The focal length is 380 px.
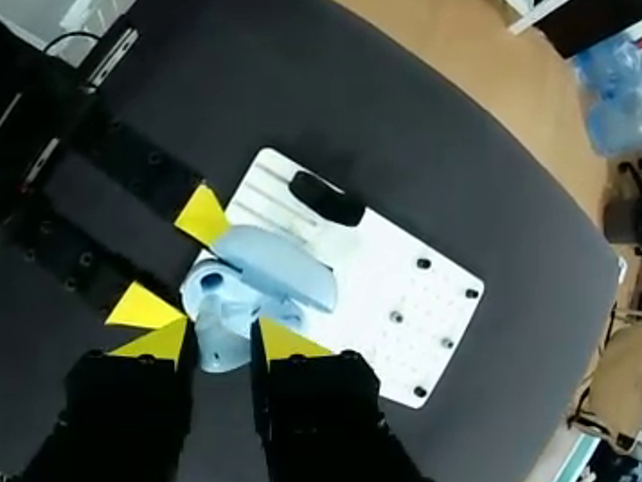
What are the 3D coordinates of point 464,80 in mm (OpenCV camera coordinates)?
(584, -584, 1306)

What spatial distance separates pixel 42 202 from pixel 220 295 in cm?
7.9

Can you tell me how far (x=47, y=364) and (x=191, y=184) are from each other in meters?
0.302

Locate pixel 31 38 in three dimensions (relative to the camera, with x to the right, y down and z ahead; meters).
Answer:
(-0.234, -0.165, 0.213)

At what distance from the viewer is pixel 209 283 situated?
0.442ft

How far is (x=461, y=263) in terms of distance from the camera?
1.363 ft

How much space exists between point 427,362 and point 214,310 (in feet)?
1.088

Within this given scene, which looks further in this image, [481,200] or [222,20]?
[481,200]

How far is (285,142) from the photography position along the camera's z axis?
13.74 inches

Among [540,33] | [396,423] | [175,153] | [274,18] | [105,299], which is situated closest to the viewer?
[105,299]

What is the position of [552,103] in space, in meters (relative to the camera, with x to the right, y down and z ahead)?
(1.138, -0.573, 1.475)

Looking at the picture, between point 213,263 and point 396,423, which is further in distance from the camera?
point 396,423

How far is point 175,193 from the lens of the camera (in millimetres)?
126

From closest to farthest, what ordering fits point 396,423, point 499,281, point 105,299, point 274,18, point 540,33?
1. point 105,299
2. point 274,18
3. point 396,423
4. point 499,281
5. point 540,33

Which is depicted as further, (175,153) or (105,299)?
(175,153)

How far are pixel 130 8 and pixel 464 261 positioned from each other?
454 millimetres

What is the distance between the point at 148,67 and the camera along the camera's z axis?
30.5cm

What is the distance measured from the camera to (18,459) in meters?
0.274

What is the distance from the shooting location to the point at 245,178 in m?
0.330

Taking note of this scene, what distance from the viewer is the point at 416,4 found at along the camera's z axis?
4.085ft

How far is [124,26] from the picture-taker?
119 mm

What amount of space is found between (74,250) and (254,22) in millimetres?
314

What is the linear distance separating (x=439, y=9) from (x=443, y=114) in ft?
3.980
